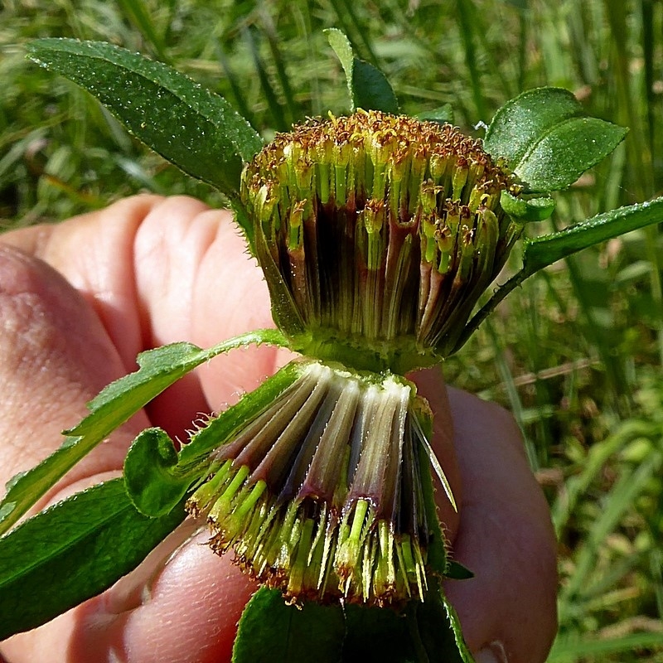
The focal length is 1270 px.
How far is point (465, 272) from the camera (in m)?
0.099
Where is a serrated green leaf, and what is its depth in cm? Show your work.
Pixel: (158, 107)
Endpoints: (41, 39), (248, 160)
Size in the image = √((248 - 41)² + (160 - 39)²) = 240 px
Physical size ≈ 2.0 cm
Depth = focal length · physical size / size in the image = 1270 · 2.0 / 240 = 10.6 cm
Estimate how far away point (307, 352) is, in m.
0.106
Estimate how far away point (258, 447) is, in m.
0.100
